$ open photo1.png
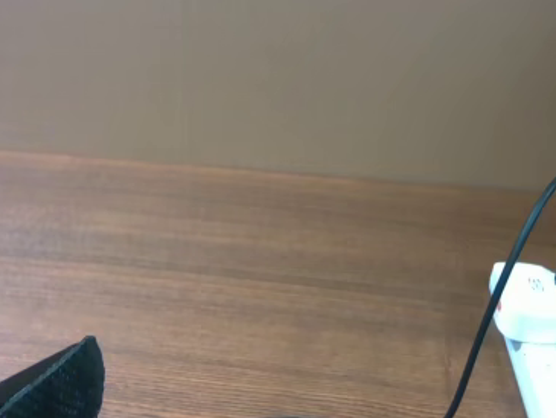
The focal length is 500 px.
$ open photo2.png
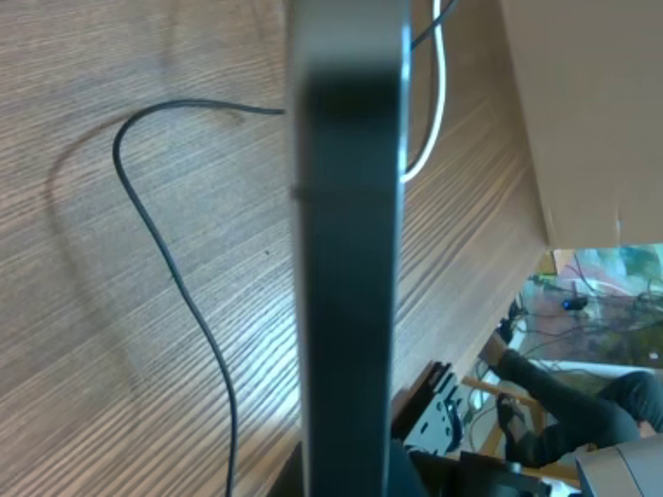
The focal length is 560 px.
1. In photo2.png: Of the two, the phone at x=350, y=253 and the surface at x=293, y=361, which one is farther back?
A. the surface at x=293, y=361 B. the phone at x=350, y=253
A
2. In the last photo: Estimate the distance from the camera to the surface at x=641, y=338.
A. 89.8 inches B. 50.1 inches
A
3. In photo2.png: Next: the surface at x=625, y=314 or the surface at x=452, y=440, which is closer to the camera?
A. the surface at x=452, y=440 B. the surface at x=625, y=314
A
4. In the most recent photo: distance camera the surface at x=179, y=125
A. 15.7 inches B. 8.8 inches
A
